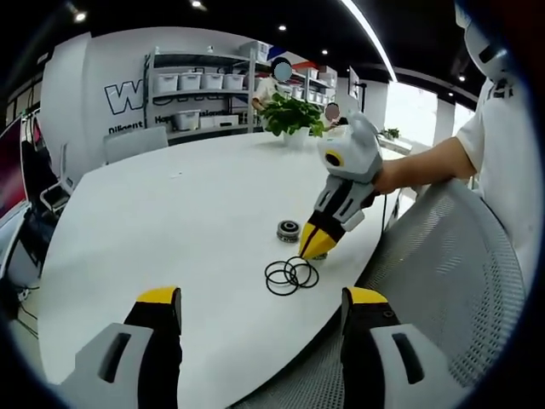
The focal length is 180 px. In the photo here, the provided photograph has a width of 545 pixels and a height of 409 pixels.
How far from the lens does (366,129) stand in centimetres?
17.3

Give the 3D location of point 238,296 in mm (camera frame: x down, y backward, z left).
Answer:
(112, -208, 39)

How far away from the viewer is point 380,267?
251mm

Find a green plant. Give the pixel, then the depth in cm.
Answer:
(292,115), 83.4 cm

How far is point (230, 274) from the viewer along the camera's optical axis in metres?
0.237

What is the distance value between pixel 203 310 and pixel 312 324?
13.2cm

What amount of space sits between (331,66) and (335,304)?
583.5cm

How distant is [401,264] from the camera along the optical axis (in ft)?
0.702

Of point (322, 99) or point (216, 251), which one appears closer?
point (216, 251)

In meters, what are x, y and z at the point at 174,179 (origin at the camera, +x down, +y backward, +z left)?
(-0.093, -0.524, 0.308)

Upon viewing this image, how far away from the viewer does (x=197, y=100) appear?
7.454ft

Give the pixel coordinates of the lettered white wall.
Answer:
(93, 84)

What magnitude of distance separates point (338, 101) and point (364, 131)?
5.980 meters

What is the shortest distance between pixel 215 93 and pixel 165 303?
2.591 metres

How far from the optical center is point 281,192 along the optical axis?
1.531 feet

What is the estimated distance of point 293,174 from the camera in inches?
23.15

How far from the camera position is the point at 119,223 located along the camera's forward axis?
1.015 ft

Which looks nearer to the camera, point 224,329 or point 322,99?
point 224,329

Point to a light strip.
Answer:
(372, 37)

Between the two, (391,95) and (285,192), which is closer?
(285,192)
